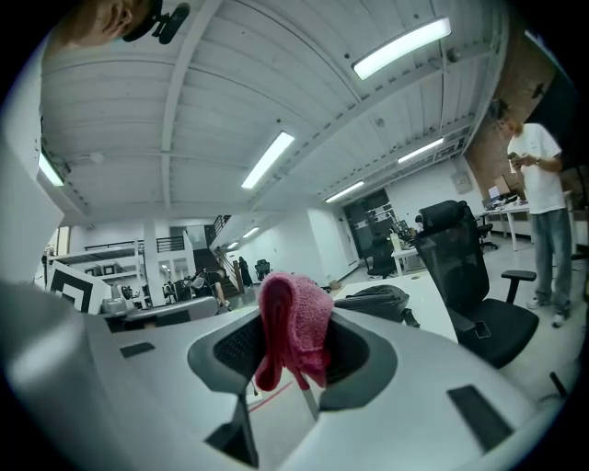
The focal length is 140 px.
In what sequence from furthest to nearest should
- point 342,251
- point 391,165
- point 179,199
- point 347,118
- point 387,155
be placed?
point 342,251 > point 391,165 > point 387,155 > point 179,199 > point 347,118

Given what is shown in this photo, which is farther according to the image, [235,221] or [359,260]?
[359,260]

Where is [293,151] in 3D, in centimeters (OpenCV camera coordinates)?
(-0.1, -157.0, 223.1)

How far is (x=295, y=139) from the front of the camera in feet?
6.474

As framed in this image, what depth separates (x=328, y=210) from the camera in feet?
15.548

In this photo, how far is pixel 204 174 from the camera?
6.937 feet

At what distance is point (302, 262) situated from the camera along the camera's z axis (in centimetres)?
416.6

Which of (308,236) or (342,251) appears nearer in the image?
(308,236)

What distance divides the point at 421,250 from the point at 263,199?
125.20 inches

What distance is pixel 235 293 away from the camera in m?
5.037

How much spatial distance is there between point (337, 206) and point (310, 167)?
2.829 m

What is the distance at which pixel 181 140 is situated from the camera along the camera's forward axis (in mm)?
1309

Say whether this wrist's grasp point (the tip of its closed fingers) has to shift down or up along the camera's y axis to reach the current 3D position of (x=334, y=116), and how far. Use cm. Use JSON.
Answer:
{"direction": "up", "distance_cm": 188.4}

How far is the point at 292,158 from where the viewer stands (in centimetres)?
240.3

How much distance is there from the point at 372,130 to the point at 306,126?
1.317m

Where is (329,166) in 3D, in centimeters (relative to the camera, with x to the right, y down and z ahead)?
(84.1, -170.6, 299.5)

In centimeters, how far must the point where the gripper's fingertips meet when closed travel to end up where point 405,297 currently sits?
55.4

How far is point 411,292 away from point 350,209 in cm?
519.3

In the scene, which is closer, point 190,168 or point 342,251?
point 190,168

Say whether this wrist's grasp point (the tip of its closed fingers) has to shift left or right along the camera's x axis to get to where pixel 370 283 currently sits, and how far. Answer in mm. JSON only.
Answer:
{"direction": "right", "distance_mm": 577}

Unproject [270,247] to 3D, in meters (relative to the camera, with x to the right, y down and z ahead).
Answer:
(-0.871, 0.318, 5.203)

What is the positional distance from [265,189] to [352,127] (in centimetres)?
218.6

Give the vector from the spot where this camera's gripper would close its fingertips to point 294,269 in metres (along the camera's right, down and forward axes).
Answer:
(0.064, 0.920, 4.268)

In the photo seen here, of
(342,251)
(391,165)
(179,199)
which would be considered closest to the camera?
(179,199)

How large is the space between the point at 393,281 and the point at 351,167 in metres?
3.333

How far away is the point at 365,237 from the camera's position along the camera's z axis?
4898 mm

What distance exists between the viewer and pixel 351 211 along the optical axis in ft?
17.137
